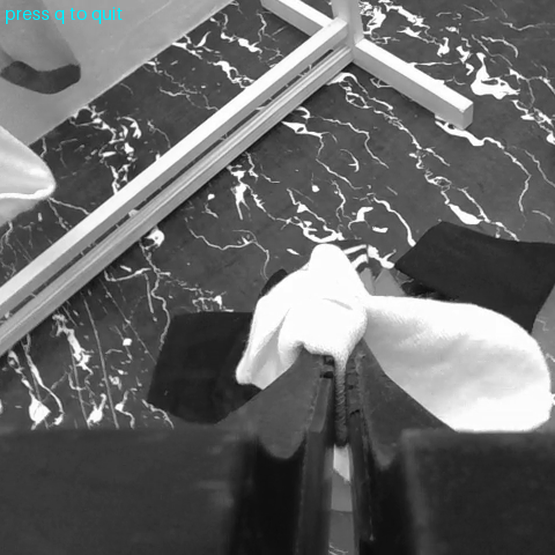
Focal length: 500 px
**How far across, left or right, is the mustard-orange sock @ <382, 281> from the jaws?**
2.4 cm to the right

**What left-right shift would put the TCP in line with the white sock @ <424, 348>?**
2.5 cm to the right

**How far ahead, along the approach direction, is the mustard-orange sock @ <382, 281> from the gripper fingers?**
~11.7 cm

